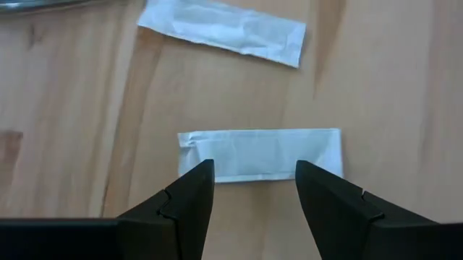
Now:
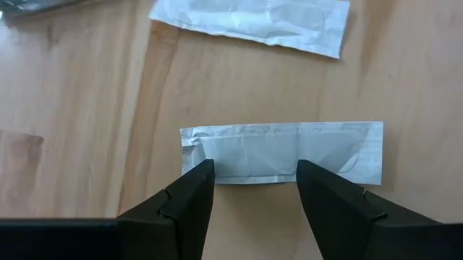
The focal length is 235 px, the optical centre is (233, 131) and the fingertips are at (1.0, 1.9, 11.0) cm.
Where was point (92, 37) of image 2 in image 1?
[78, 38]
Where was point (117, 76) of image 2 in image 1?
[103, 75]
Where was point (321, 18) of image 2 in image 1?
[284, 34]
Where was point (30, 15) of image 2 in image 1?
[10, 13]
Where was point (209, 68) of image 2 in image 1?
[190, 72]
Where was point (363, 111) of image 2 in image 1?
[318, 113]
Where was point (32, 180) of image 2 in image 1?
[10, 175]
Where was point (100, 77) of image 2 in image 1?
[86, 75]
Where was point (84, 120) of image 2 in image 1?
[68, 116]
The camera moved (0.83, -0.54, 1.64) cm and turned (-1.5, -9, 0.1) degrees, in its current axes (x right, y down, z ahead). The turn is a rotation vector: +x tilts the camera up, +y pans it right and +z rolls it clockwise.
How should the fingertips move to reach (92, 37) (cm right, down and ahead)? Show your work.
Same point in image 1: (78, 38)
Lens distortion: small
With the camera's turn undone = (78, 38) rotated by (1.5, 9, -0.1) degrees = (125, 39)
Parallax in x = 125 - 92 = 33 px
Pixels from centre = 125 - 233 = -108 px
Depth = (focal length * move right - pixels from centre * move ahead) / parallax = (235 * 0.83 - (-108) * 1.64) / 33 = (195.05 - (-177.12)) / 33 = 372.17 / 33 = 11.3 cm
Right of the camera = (x - centre x) * depth / focal length = (92 - 233) * 11.3 / 235 = -6.8 cm
Down from the camera = (y - centre y) * depth / focal length = (37 - 131) * 11.3 / 235 = -4.5 cm
From the fingertips = (right, down, depth) - fingertips = (-6.8, -4.5, 11.3) - (1.0, 1.9, 11.0) = (-7.8, -6.4, 0.3) cm
Between the fingers? no
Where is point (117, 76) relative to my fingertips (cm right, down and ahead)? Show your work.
Same point in image 1: (103, 75)
Lens distortion: small
With the camera's turn undone = (103, 75) rotated by (1.5, 9, -0.1) degrees = (147, 73)
Parallax in x = 147 - 117 = 30 px
Pixels from centre = 147 - 233 = -86 px
Depth = (focal length * move right - pixels from centre * move ahead) / parallax = (235 * 0.83 - (-86) * 1.64) / 30 = (195.05 - (-141.04)) / 30 = 336.09 / 30 = 11.2 cm
Right of the camera = (x - centre x) * depth / focal length = (117 - 233) * 11.2 / 235 = -5.5 cm
Down from the camera = (y - centre y) * depth / focal length = (76 - 131) * 11.2 / 235 = -2.6 cm
From the fingertips = (right, down, depth) - fingertips = (-5.5, -2.6, 11.2) - (1.0, 1.9, 11.0) = (-6.5, -4.5, 0.2) cm
Between the fingers? no
